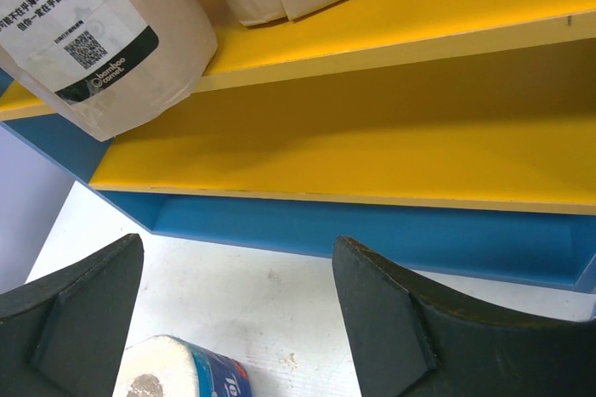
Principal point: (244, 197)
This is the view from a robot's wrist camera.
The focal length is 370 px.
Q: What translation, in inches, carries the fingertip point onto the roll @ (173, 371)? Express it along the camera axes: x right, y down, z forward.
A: -2.2, 5.0, 6.2
